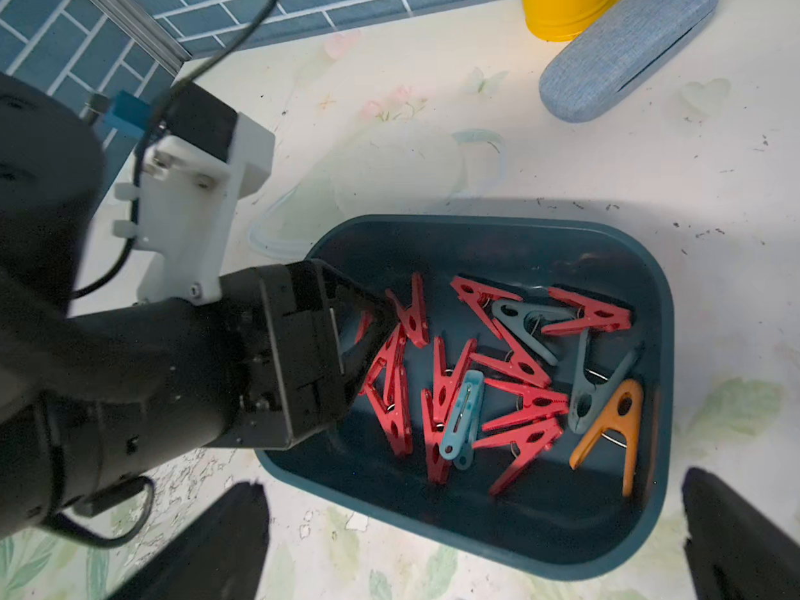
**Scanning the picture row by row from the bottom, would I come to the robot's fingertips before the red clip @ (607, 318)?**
Yes

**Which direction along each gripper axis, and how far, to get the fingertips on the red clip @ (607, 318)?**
Right: 9.2 cm, down: 7.5 cm, forward: 16.9 cm

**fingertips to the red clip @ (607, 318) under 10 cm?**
No

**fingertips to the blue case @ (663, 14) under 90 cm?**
Yes

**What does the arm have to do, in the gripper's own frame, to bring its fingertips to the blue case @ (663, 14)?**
Right: 15.7 cm, up: 9.0 cm, forward: 32.4 cm

